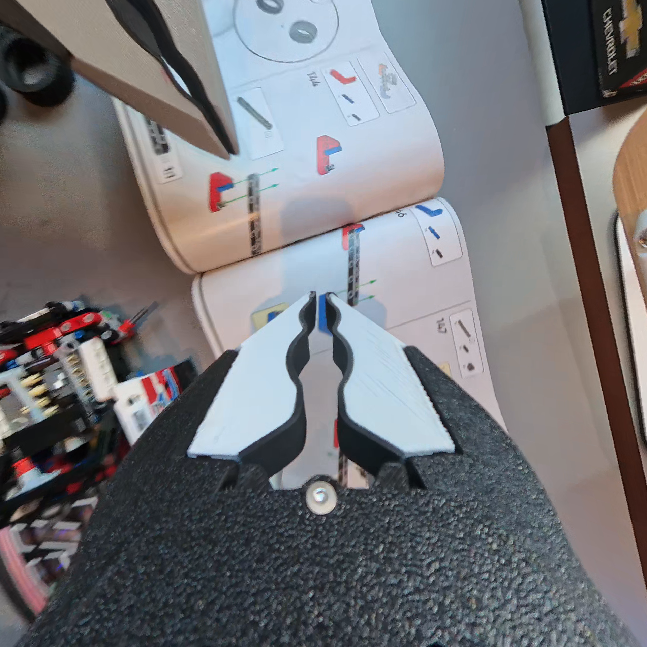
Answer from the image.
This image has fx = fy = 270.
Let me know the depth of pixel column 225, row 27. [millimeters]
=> 190
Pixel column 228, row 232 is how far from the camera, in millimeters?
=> 175
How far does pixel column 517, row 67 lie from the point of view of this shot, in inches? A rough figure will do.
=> 8
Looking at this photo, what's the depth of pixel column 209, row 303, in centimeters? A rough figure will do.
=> 18
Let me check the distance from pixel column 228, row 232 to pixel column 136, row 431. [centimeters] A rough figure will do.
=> 14
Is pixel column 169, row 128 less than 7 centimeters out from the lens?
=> no
